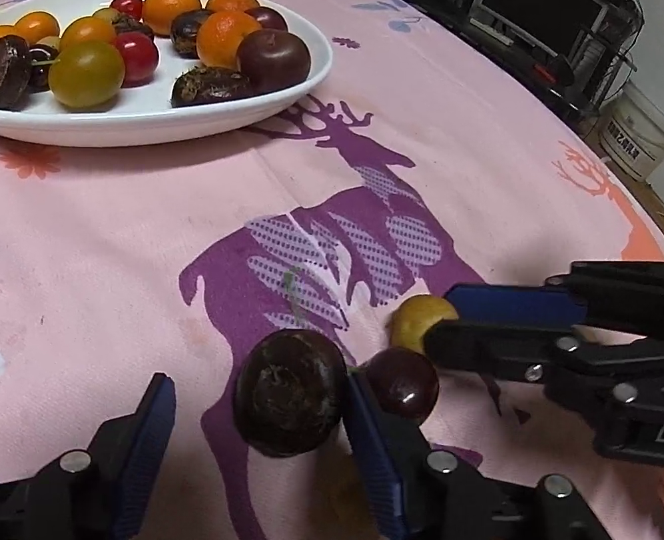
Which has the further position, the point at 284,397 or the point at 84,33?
the point at 84,33

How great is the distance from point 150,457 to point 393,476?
0.183 feet

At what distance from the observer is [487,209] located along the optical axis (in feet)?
0.776

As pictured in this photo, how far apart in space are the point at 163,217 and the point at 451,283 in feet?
0.428

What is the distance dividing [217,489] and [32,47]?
0.229 metres

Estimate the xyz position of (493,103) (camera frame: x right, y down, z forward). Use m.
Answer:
(0.160, -0.156, 0.348)

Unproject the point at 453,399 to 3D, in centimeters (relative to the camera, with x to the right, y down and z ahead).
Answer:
(4.9, 4.9, 15.1)

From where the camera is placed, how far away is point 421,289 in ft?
0.587

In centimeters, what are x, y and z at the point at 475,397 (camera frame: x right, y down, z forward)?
(6.0, 5.0, 15.5)

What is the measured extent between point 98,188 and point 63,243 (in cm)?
3.3

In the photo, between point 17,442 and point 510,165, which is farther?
point 510,165

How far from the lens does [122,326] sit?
12.2 centimetres

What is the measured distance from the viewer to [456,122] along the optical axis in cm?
29.6

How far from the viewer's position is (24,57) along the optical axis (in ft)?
0.472

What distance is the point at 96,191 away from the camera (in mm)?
150

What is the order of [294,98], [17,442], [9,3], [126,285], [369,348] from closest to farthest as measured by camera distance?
[17,442], [126,285], [369,348], [294,98], [9,3]

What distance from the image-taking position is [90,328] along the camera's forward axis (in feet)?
0.386

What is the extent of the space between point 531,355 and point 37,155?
0.215 metres

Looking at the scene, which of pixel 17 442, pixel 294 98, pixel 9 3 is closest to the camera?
pixel 17 442

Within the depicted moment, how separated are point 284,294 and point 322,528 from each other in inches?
3.32

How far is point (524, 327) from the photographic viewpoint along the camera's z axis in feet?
0.393

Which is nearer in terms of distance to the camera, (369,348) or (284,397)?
(284,397)

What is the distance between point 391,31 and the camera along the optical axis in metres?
0.392
